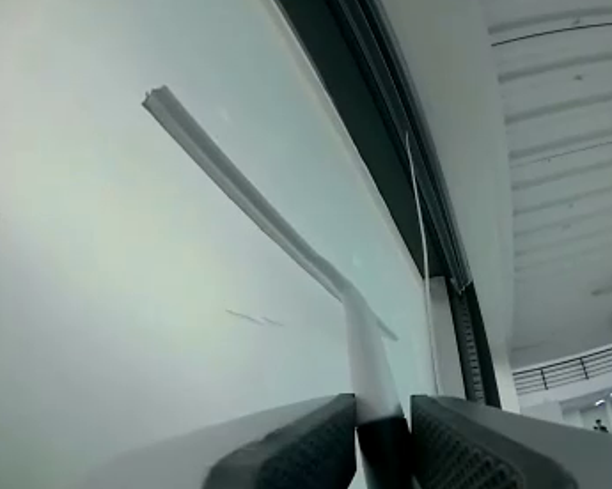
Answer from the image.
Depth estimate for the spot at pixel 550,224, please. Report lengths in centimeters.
~144.4 centimeters
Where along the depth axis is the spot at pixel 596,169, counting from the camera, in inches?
~42.0 inches
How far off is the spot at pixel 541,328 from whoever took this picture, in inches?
~91.3 inches
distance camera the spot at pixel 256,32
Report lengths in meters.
~0.277 meters
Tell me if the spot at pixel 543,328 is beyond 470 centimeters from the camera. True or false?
False
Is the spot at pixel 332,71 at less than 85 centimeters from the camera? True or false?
True
